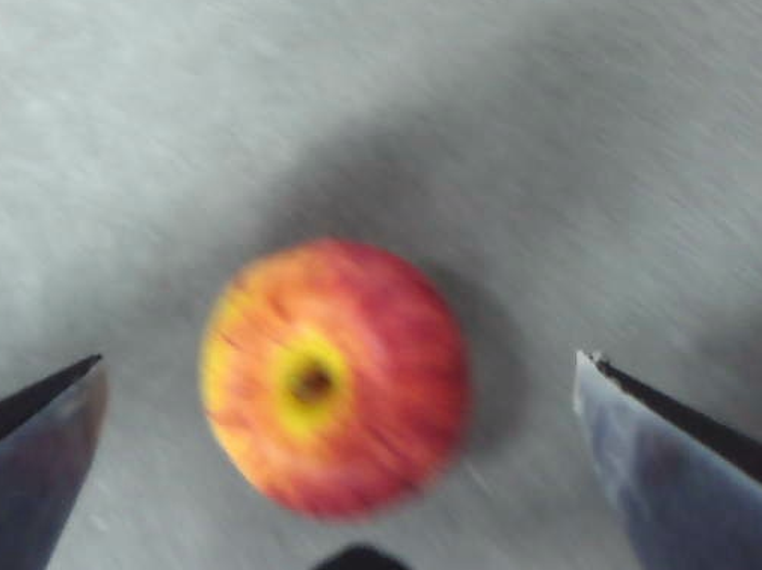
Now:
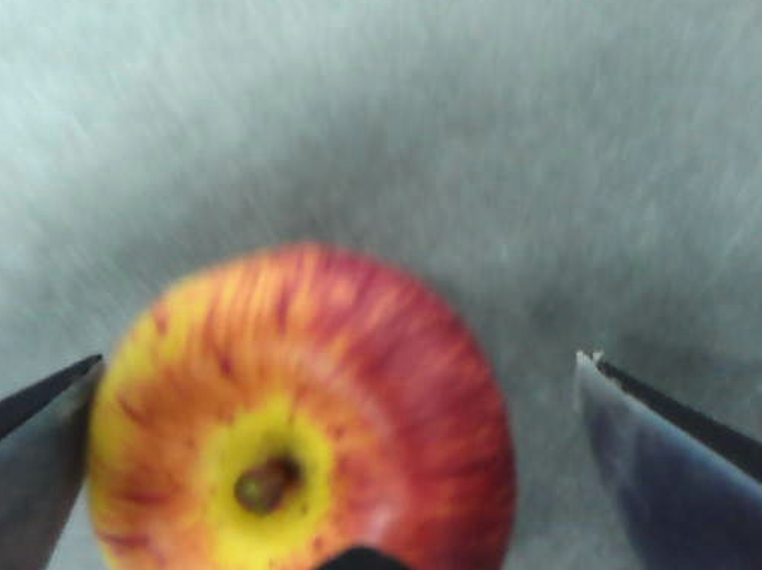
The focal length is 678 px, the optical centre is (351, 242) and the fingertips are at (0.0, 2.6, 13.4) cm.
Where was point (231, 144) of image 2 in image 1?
[286, 169]
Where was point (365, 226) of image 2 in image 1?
[387, 229]
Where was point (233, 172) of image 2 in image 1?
[288, 190]
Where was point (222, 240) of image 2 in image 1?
[284, 240]
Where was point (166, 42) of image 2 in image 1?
[238, 96]
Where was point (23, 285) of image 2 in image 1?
[147, 276]
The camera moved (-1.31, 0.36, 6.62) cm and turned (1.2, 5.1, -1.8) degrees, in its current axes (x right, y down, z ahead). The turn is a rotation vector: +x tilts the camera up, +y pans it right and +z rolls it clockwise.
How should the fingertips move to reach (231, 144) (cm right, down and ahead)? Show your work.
In image 1: (286, 169)
Lens distortion: small
With the camera's turn undone = (286, 169) rotated by (-1.2, -5.1, 1.8) degrees = (227, 180)
Parallax in y = 180 - 144 = 36 px
Pixels from centre = 180 - 242 = -62 px
Depth = (focal length × move down - pixels from centre × move ahead) / parallax = (678 × 0.36 - (-62) × 6.62) / 36 = (244.08 - (-410.44)) / 36 = 654.52 / 36 = 18.2 cm
Right of the camera = (x - centre x) × depth / focal length = (231 - 351) × 18.2 / 678 = -3.2 cm
Down from the camera = (y - centre y) × depth / focal length = (144 - 242) × 18.2 / 678 = -2.6 cm
Offset = (right, down, depth) - fingertips = (-3.2, -2.6, 18.2) - (0.0, 2.6, 13.4) = (-3.2, -5.2, 4.8) cm
If I closed now, would that point be between the fingertips? no
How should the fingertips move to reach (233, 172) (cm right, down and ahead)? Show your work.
In image 1: (288, 190)
Lens distortion: small
With the camera's turn undone = (288, 190) rotated by (-1.2, -5.1, 1.8) degrees = (228, 201)
Parallax in y = 201 - 172 = 29 px
Pixels from centre = 201 - 242 = -41 px
Depth = (focal length × move down - pixels from centre × move ahead) / parallax = (678 × 0.36 - (-41) × 6.62) / 29 = (244.08 - (-271.42)) / 29 = 515.5 / 29 = 17.8 cm
Right of the camera = (x - centre x) × depth / focal length = (233 - 351) × 17.8 / 678 = -3.1 cm
Down from the camera = (y - centre y) × depth / focal length = (172 - 242) × 17.8 / 678 = -1.8 cm
Offset = (right, down, depth) - fingertips = (-3.1, -1.8, 17.8) - (0.0, 2.6, 13.4) = (-3.1, -4.4, 4.4) cm
If I closed now, would that point be between the fingertips? no
